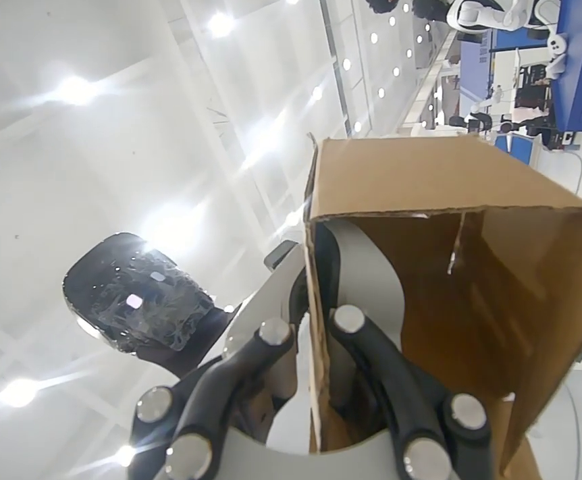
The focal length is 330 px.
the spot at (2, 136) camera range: 2.36 m
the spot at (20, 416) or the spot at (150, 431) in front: the spot at (150, 431)
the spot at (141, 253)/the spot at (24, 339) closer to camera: the spot at (141, 253)
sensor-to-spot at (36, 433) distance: 2.67 m
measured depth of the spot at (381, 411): 0.07 m
